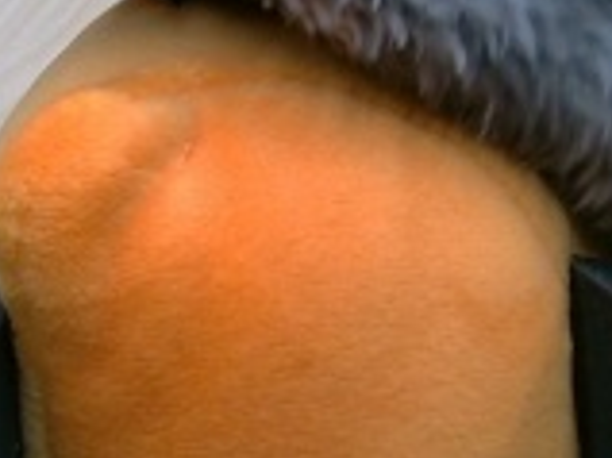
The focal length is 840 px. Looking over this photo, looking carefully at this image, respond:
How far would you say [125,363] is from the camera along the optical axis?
7.7 centimetres

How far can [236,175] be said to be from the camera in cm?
8.0

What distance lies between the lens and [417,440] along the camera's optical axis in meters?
0.08

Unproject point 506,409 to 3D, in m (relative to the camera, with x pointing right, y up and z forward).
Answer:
(0.019, -0.018, 0.082)

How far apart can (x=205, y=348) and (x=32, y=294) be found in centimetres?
1.7

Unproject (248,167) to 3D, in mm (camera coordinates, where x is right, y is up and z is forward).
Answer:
(-6, 6, 81)

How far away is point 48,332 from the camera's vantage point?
0.256 feet

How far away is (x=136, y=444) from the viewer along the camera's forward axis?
0.254 ft

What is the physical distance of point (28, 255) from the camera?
77mm

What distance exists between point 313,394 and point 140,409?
16 millimetres

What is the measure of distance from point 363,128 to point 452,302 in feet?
0.06

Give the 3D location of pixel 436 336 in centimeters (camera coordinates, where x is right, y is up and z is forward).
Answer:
(1.2, -1.0, 8.1)

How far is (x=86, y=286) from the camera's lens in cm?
7.7

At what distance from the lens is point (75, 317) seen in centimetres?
7.7

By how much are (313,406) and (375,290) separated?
0.040 ft

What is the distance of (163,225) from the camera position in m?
0.08
